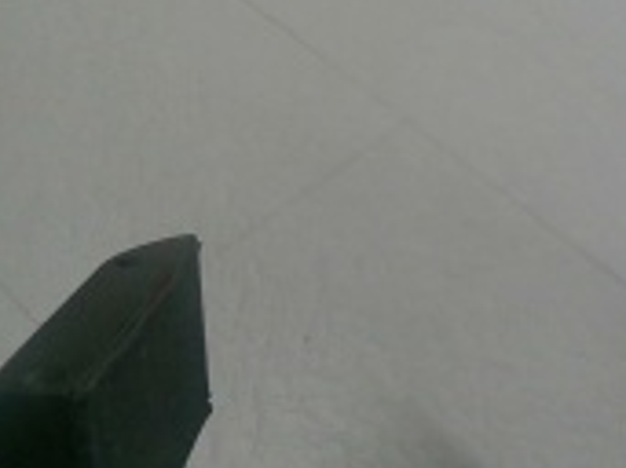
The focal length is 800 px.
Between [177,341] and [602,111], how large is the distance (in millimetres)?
146

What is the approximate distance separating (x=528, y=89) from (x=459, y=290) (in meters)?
0.067

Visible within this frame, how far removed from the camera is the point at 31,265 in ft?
0.517

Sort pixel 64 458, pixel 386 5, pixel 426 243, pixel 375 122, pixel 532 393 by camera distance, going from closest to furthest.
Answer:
pixel 64 458, pixel 532 393, pixel 426 243, pixel 375 122, pixel 386 5

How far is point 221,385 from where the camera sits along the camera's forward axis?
14.5 cm

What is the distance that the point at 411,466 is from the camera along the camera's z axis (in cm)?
13.7

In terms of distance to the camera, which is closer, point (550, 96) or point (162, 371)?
point (162, 371)

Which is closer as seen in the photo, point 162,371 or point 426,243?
point 162,371

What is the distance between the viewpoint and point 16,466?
0.220ft

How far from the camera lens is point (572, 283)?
163 mm

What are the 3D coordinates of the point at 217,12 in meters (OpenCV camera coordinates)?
(-0.023, -0.056, 0.206)

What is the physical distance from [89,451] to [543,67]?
0.559 feet

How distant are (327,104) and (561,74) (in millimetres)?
64

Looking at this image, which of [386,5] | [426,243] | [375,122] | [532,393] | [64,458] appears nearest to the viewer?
[64,458]

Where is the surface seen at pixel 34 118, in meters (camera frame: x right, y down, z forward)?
(-0.060, -0.025, 0.180)

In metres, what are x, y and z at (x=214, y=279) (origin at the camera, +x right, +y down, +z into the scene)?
(-0.019, 0.009, 0.158)

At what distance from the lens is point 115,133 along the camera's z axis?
0.588ft

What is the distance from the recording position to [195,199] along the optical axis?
0.170 metres

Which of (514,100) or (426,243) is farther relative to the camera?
(514,100)

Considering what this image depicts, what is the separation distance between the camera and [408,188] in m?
0.175

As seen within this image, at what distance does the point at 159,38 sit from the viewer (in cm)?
19.9

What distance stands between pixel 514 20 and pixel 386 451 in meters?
0.131

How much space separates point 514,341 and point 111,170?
0.091m
